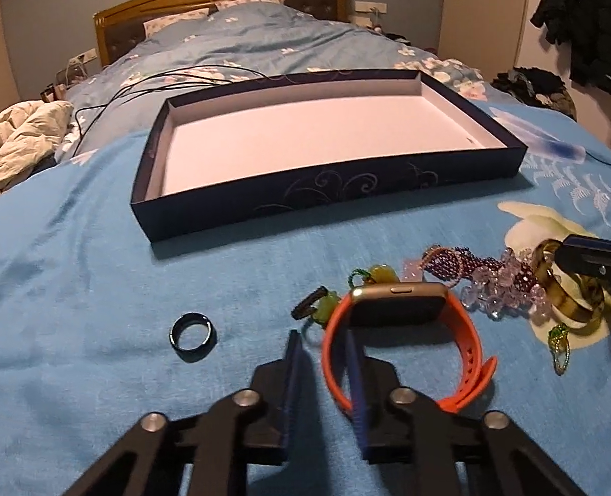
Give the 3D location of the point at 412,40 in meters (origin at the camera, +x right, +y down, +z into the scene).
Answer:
(0.865, -1.751, 2.040)

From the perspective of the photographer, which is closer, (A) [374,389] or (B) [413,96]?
(A) [374,389]

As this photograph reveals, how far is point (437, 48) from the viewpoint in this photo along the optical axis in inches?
82.54

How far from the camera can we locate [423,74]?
12.40 inches

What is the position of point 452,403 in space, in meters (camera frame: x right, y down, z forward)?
(0.056, 0.059, 0.098)

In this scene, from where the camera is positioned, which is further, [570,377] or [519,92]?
[519,92]

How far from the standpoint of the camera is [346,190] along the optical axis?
192 millimetres

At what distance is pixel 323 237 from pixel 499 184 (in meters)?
0.160

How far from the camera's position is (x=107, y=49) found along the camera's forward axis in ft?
5.024

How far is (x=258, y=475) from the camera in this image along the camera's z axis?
0.092 m

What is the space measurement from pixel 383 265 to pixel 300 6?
224.5cm

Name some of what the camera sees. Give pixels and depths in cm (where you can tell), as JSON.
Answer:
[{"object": "dark ring", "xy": [192, 337]}, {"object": "headboard", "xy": [221, 1]}, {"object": "blue floral blanket", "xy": [71, 286], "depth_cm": 15.5}, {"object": "orange watch", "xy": [462, 336], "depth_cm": 12.2}, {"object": "dark blue tray", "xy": [321, 191], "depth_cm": 18.8}]

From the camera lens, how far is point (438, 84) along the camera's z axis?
11.67 inches

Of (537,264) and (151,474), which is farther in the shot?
(537,264)

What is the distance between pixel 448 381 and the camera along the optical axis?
4.52 inches

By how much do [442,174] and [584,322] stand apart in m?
0.140

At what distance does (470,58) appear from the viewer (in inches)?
69.64

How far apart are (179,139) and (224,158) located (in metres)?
0.072
